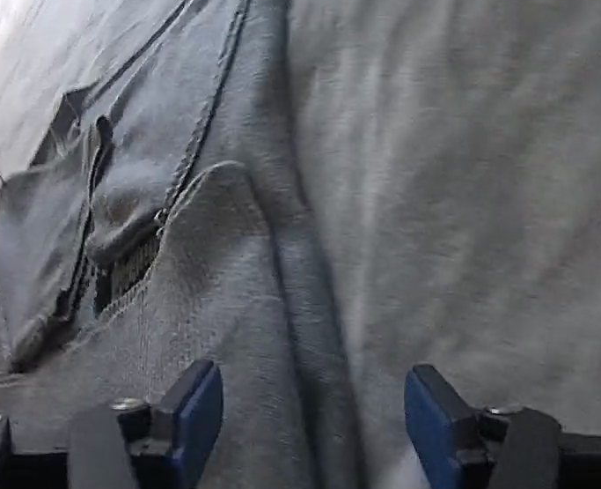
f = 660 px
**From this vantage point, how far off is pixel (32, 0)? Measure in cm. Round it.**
It's 119cm away.

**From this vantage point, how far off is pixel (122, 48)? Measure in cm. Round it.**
It's 52cm away.

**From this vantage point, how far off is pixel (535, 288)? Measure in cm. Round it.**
It's 15cm away.

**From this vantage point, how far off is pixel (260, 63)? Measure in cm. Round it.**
It's 29cm away.

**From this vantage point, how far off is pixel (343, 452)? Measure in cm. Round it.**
It's 17cm away.

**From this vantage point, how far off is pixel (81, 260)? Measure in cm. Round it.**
It's 37cm away.

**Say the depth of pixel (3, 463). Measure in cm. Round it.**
8cm from the camera.

